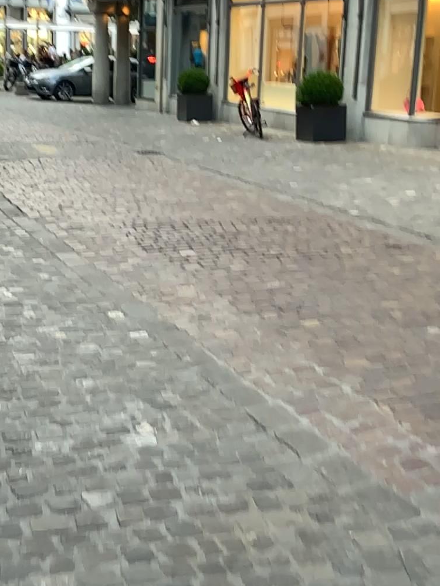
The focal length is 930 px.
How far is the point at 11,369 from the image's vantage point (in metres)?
3.91

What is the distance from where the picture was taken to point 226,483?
2.96m

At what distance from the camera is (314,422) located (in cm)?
349

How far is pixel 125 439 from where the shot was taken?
3268 millimetres

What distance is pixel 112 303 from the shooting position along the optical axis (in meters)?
4.95

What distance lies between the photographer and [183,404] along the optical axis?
143 inches

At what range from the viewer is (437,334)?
4.50 meters

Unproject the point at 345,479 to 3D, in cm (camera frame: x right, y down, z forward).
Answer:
(40, 59, 302)

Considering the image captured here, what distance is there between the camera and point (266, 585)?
7.78ft

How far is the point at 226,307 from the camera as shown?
4945 millimetres
